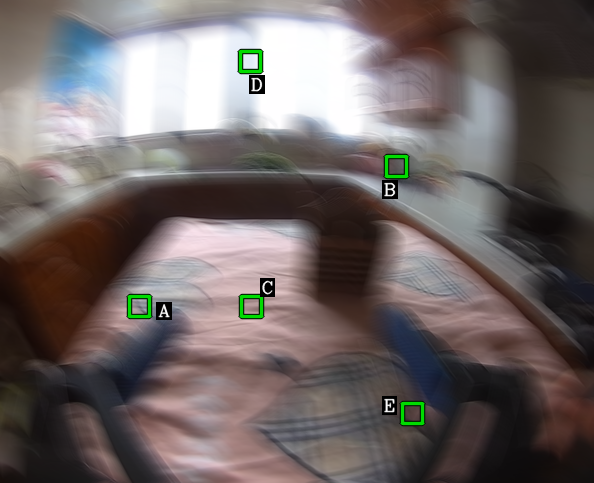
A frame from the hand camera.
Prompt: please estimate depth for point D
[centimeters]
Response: Around 180.7 cm.

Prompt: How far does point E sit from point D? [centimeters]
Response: Around 250.9 cm.

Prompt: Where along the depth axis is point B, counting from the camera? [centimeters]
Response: Around 158.4 cm.

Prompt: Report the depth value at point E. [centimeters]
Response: Around 21.9 cm.

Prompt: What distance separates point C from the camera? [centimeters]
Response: Around 40.6 cm.

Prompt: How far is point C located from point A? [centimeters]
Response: Around 20.1 cm.

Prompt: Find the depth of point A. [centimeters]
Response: Around 35.5 cm.

